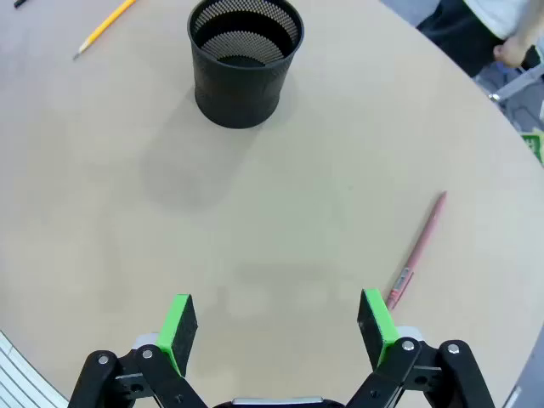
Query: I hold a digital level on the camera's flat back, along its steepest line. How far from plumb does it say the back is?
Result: Approx. 77 degrees
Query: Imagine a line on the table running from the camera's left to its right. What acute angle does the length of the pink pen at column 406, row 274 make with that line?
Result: Approx. 57 degrees
